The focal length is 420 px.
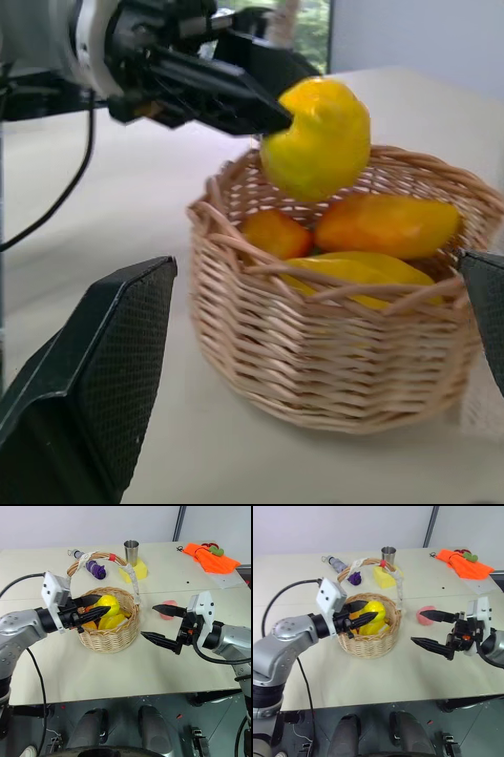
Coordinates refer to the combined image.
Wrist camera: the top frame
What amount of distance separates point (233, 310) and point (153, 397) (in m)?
0.122

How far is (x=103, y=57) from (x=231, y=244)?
0.112 m

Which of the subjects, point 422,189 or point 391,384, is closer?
point 391,384

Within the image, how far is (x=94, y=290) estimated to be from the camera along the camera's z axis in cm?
7.5

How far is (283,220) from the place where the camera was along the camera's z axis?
0.301 metres

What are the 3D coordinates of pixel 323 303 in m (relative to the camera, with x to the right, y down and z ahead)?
(0.030, 0.022, 0.172)

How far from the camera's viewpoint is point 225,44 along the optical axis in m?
0.227

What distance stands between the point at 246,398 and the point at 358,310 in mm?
92

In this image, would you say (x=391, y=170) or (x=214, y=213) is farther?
(x=391, y=170)

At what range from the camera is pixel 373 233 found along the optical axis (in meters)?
0.282

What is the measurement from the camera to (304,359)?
189mm

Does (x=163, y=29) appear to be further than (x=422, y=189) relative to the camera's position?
No

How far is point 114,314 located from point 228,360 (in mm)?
161

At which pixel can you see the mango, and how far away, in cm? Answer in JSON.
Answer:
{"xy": [385, 224], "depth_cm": 28.0}

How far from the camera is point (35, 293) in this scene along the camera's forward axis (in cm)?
33.5

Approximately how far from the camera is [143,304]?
0.081 m

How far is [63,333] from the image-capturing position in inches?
2.61

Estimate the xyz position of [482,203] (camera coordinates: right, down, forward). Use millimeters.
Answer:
(150, -31, 259)
